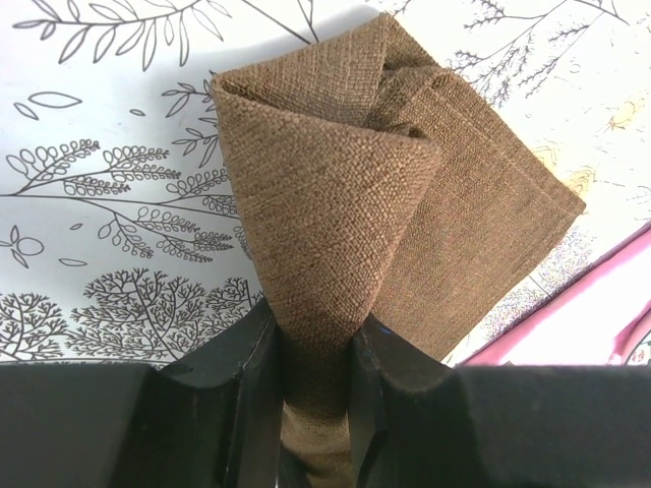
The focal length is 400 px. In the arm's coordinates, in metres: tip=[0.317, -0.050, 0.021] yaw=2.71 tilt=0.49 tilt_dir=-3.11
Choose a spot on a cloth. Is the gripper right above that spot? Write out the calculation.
Cloth: at (586, 325)
Going straight down, the gripper lands at: (307, 286)
Error right in the picture: about 0.229 m
Error up in the picture: about -0.128 m
Picture right, in the arm's axes = (cos(yaw), sin(yaw)) = (cos(2.71), sin(2.71)) = (-0.908, 0.418)
Picture up, in the arm's axes = (-sin(yaw), cos(yaw)) = (-0.418, -0.908)
Move = error right * picture right + error up * picture up = 0.229 * (-0.908, 0.418) + (-0.128) * (-0.418, -0.908) = (-0.154, 0.212) m
Target = tip + move = (0.317, -0.050) + (-0.154, 0.212) = (0.163, 0.162) m
Length of the move = sqrt((-0.154)^2 + 0.212^2) = 0.262 m
Lined up (within 0.02 m)? 0.262 >= 0.02, so no
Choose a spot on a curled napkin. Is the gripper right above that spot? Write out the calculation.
Curled napkin: at (392, 202)
Going straight down, the gripper lands at: (307, 286)
Error right in the picture: about 0.005 m
Error up in the picture: about 0.057 m
Picture right, in the arm's axes = (cos(yaw), sin(yaw)) = (cos(2.71), sin(2.71)) = (-0.908, 0.418)
Picture up, in the arm's axes = (-sin(yaw), cos(yaw)) = (-0.418, -0.908)
Move = error right * picture right + error up * picture up = 0.005 * (-0.908, 0.418) + 0.057 * (-0.418, -0.908) = (-0.028, -0.050) m
Target = tip + move = (0.317, -0.050) + (-0.028, -0.050) = (0.289, -0.100) m
Length of the move = sqrt((-0.028)^2 + (-0.050)^2) = 0.057 m
Lined up (within 0.02 m)? 0.057 >= 0.02, so no
